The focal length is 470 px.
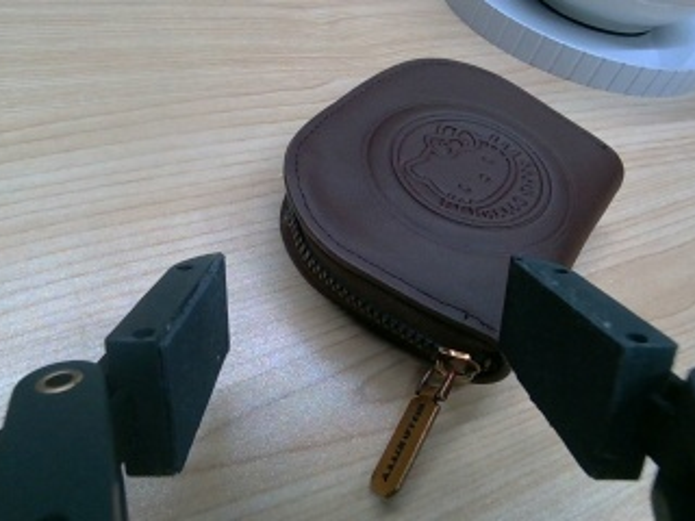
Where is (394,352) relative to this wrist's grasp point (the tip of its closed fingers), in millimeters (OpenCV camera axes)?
(10, 18, 19)

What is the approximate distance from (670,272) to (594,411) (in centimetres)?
13.1

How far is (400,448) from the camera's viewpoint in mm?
113

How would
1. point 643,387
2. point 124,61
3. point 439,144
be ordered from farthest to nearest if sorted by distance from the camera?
point 124,61, point 439,144, point 643,387

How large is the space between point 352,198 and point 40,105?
121 mm

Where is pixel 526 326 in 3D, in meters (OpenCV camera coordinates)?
(0.033, 0.012, 0.089)

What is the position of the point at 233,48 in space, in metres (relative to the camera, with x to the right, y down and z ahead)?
(-0.050, -0.093, 0.205)

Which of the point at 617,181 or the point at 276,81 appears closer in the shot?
the point at 617,181

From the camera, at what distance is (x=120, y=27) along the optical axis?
0.197m

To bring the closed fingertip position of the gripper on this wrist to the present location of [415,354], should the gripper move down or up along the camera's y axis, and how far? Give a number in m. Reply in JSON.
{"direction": "down", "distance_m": 0.019}

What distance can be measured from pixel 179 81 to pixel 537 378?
0.551 ft

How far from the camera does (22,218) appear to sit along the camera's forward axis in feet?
0.435

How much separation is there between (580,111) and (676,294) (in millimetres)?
104

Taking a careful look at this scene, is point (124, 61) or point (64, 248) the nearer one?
point (64, 248)

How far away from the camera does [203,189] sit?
0.504 feet

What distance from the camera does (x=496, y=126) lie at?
6.21 inches

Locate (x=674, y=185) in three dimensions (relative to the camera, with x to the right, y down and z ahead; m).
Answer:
(0.140, -0.032, 0.209)

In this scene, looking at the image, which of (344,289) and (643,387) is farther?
(344,289)

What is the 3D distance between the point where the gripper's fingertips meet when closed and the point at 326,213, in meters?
0.024

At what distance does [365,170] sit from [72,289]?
8.7cm

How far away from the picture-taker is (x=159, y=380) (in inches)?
2.59

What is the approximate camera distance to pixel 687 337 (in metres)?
0.159

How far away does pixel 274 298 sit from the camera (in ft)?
0.445

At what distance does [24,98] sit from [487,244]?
16.5 cm

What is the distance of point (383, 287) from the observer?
118 mm

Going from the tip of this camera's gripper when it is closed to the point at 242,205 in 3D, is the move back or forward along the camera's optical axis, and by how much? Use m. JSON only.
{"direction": "forward", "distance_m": 0.039}

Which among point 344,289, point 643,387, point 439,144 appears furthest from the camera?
point 439,144
